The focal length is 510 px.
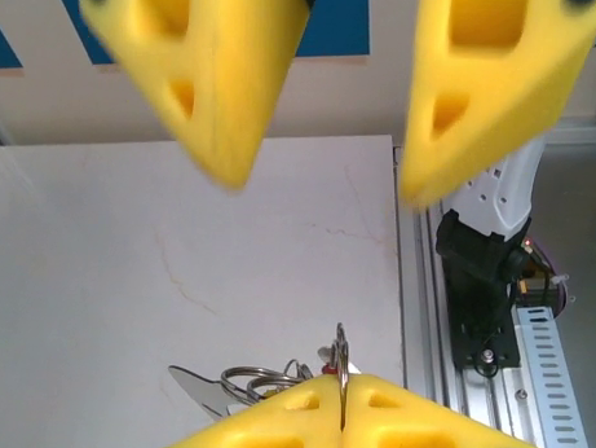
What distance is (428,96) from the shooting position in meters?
0.07

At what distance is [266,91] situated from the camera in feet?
0.36

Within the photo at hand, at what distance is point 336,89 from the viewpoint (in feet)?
2.52

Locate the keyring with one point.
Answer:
(340, 359)

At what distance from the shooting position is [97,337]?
24.69 inches

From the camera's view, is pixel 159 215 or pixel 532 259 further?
pixel 159 215

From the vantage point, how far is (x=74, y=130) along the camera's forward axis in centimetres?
89.2

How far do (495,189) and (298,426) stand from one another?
1.322ft

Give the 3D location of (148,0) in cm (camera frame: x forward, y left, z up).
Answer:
(8.9, 2.6, 3.9)

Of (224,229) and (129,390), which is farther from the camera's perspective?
(224,229)

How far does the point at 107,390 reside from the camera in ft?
1.91

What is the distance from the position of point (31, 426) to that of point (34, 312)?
0.15 meters

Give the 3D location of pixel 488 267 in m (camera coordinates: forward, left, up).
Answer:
(0.471, -0.180, -0.041)

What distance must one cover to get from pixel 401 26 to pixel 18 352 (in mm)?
635

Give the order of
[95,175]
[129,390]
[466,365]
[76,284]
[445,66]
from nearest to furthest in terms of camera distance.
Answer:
[445,66] < [466,365] < [129,390] < [76,284] < [95,175]

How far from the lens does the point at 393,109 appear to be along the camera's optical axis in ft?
2.58

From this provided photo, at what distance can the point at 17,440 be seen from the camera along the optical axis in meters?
0.56

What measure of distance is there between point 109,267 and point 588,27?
2.282 ft
